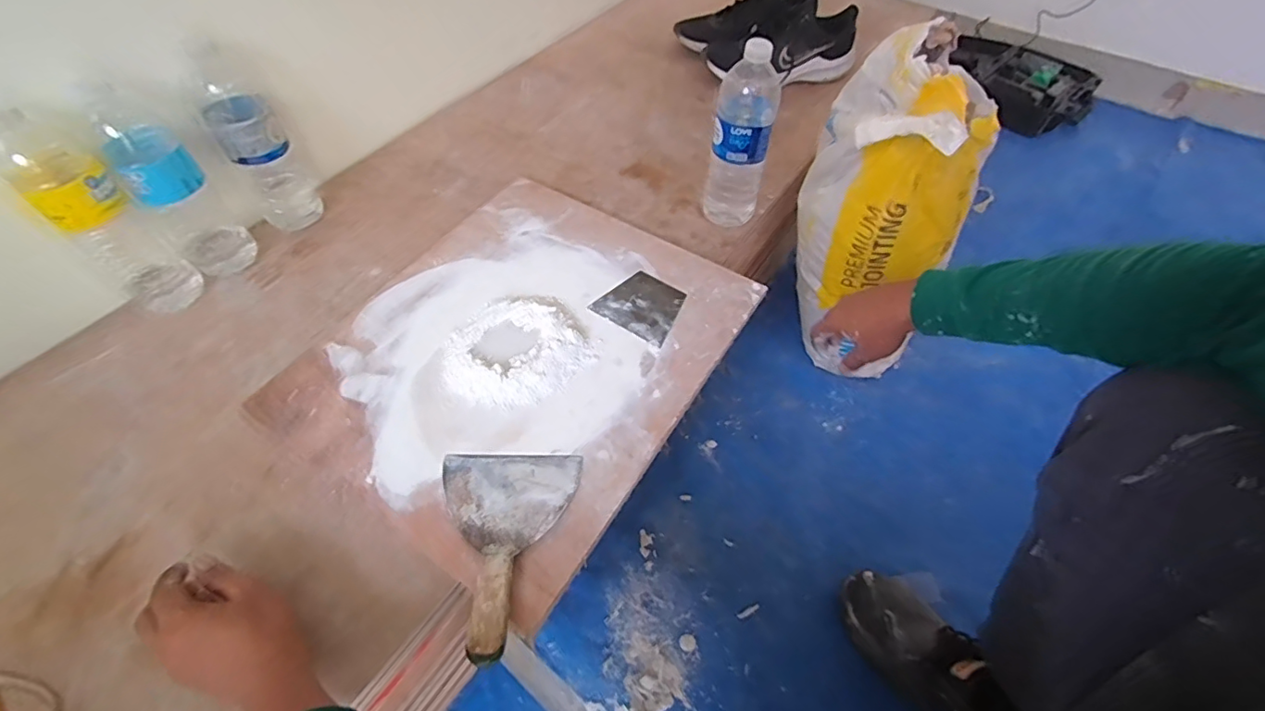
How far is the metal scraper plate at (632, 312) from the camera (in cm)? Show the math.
Edges: (589, 305), (662, 344)
Physical size across the view ~ 10.9 cm
Apparent size = sqrt((662 - 589)**2 + (344 - 305)**2) = 83 px
Focal length ~ 540 px
Distance from the camera = focal length * physical size / apparent size = 540 * 10.9 / 83 = 70.9 cm
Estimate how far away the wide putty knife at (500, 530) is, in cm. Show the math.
Edges: (493, 454), (490, 663)
Physical size across the view ~ 19.8 cm
Apparent size = sqrt((493 - 490)**2 + (663 - 454)**2) = 209 px
Distance from the camera = focal length * physical size / apparent size = 540 * 19.8 / 209 = 51.2 cm
